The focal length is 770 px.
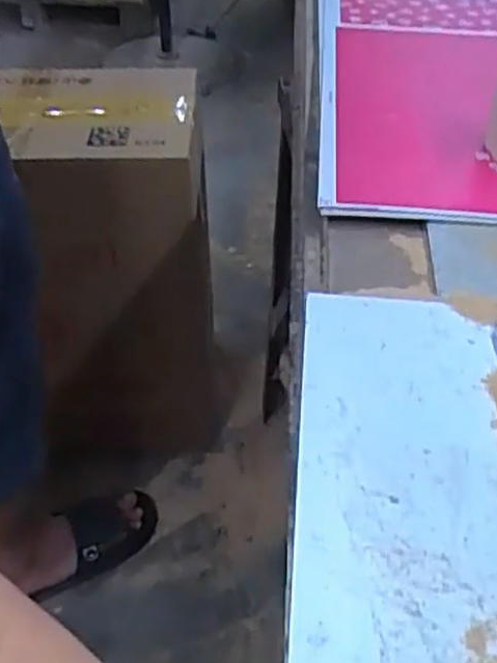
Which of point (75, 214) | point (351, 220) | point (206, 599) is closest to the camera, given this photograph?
point (351, 220)

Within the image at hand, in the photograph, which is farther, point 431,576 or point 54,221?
point 54,221

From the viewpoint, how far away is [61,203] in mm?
991

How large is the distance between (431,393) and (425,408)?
1.3 cm

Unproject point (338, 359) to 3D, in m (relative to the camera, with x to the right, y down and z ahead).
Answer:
(0.063, 0.019, 0.533)

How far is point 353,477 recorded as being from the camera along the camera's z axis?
0.46 metres

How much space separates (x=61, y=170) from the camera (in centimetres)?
97.8

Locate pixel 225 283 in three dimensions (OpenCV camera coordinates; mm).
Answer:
(-53, -112, 1803)

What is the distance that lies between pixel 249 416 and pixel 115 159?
58.1cm

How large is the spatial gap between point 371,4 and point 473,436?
791 millimetres

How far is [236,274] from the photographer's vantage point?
5.866 ft

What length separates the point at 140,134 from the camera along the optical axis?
0.96m

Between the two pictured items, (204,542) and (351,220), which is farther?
(204,542)

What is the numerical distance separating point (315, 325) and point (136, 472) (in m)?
0.79

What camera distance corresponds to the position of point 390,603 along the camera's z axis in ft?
1.35

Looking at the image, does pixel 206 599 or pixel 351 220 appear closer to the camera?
pixel 351 220

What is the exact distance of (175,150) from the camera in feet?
3.14

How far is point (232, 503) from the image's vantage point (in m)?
1.25

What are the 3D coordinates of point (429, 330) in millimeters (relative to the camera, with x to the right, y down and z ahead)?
(132, -1, 556)

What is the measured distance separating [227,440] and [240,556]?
0.22m

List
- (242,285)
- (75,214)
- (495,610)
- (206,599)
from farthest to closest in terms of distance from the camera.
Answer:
(242,285) → (206,599) → (75,214) → (495,610)

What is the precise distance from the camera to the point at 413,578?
1.381ft

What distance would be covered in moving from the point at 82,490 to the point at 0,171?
2.346 feet
